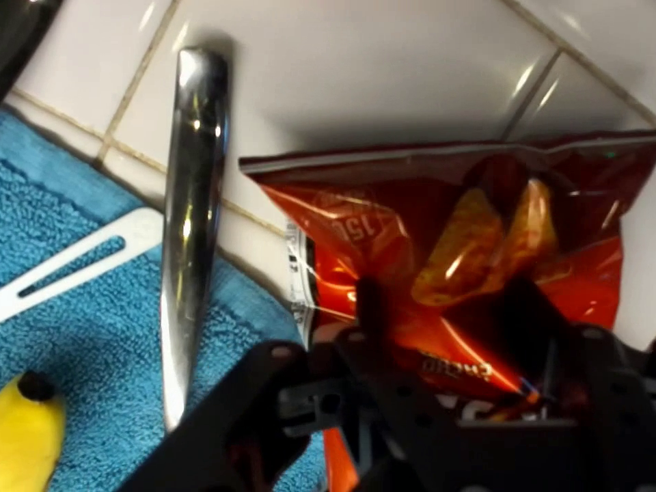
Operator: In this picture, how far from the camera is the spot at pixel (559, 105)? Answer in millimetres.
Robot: Approximately 168 millimetres.
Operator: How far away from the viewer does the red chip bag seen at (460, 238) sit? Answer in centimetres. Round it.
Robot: The depth is 14 centimetres.
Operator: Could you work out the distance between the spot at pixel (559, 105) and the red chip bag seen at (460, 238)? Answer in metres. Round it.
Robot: Somewhere around 0.07 metres.
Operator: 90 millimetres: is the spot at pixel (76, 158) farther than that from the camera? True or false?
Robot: True.
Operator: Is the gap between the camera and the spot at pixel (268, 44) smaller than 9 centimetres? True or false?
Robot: False.
